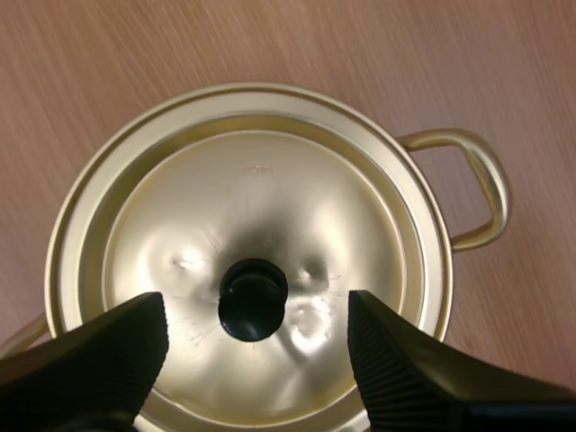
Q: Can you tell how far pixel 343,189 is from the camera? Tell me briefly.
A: Depth: 0.152m.
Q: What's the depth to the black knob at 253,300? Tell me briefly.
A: It's 0.121m away.
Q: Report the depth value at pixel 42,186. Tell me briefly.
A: The camera is 0.207m from pixel 42,186.
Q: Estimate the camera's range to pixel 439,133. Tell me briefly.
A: Looks like 0.224m.
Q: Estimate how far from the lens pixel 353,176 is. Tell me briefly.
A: 0.152m, roughly.
